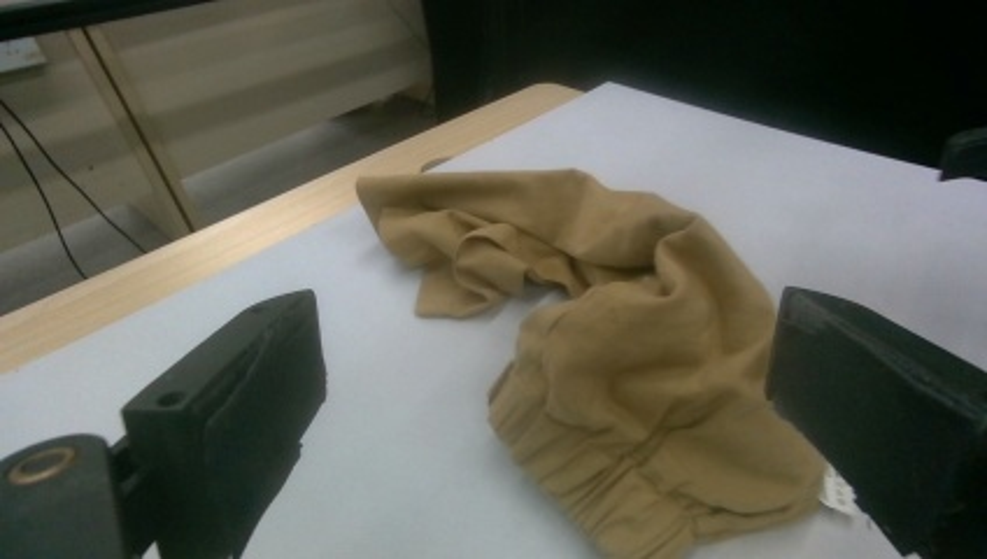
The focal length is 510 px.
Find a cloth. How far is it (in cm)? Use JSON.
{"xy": [618, 350], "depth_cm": 18.4}
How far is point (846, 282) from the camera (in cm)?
33.1
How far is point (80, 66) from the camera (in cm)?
109.0
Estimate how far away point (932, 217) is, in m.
0.380
